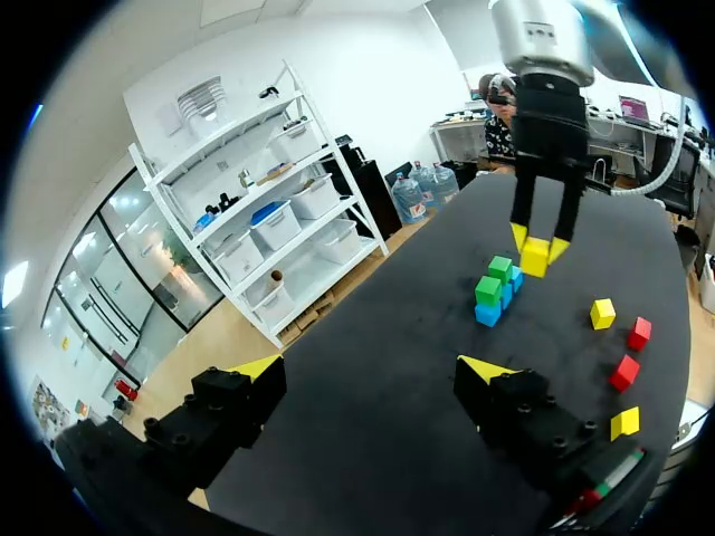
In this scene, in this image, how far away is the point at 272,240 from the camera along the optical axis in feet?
4.499

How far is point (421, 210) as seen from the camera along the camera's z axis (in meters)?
2.063

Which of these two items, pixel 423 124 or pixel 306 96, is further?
pixel 423 124

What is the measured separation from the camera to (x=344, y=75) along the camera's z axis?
5.469 ft

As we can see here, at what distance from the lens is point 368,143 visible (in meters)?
2.041

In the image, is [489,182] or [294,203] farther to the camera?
[294,203]

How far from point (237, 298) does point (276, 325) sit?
1.151ft

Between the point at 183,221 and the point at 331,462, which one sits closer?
the point at 331,462

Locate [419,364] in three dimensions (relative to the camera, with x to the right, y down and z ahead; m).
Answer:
(0.073, 0.131, 0.314)

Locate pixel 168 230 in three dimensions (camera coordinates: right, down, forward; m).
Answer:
(-2.404, -0.511, 2.028)

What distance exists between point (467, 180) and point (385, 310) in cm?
208.4

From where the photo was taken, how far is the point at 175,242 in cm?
213.8

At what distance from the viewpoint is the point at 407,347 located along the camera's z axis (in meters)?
0.345

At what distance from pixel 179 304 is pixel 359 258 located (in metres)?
2.552

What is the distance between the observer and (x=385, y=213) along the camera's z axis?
6.579 ft

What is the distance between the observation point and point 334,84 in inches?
65.60

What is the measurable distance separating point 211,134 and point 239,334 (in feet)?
5.512
